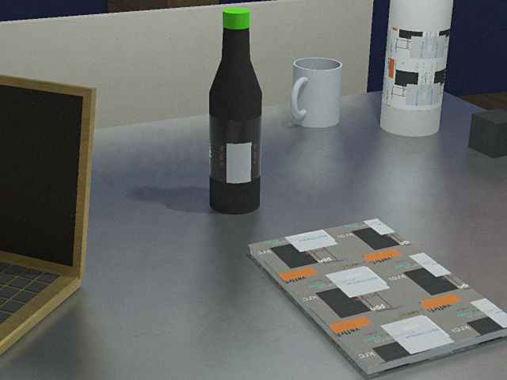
the bottle near <235, 122> width: 5.8 cm
the bottle near <235, 122> major axis length: 23.4 cm
more remote of the mug near <316, 92> and the bottle near <235, 122>: the mug
the cube near <489, 133> camera distance: 114.4 cm
